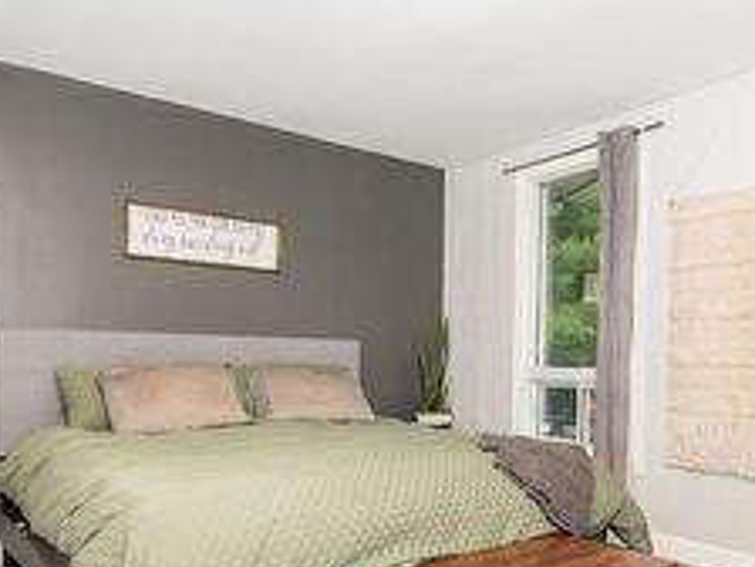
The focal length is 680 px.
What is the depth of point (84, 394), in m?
3.25
